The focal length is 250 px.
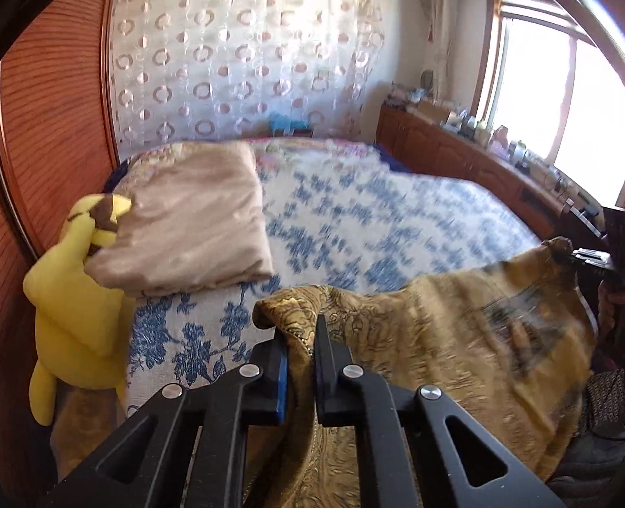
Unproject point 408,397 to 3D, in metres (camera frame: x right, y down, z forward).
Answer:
(0.031, 0.045, 0.067)

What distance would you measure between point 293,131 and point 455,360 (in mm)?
1995

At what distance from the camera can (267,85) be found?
1.674 m

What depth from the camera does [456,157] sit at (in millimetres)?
1476

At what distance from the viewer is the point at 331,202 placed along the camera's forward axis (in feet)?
1.103

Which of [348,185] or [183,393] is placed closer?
[183,393]

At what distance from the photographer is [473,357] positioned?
163 millimetres

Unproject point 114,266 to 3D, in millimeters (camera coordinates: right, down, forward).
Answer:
(-165, 9, 165)

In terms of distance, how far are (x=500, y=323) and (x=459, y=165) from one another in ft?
5.505

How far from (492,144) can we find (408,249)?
1721mm

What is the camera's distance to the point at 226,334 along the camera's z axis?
0.584 ft

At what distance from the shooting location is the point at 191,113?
1600 millimetres

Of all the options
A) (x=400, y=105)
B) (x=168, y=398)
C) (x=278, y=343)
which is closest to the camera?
(x=168, y=398)

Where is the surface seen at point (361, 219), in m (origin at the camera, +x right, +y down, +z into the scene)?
(0.062, -0.044, 0.315)

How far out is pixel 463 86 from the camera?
1.522 m

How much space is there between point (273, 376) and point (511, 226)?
53.8cm

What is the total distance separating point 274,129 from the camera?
6.064ft

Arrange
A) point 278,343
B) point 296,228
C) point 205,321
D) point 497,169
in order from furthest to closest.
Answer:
point 497,169, point 296,228, point 205,321, point 278,343

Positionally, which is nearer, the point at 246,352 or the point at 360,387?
the point at 360,387

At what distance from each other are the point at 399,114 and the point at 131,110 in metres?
2.211

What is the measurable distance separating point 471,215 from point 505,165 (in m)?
1.307

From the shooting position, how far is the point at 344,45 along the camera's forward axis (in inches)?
61.49

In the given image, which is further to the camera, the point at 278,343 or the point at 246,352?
the point at 246,352
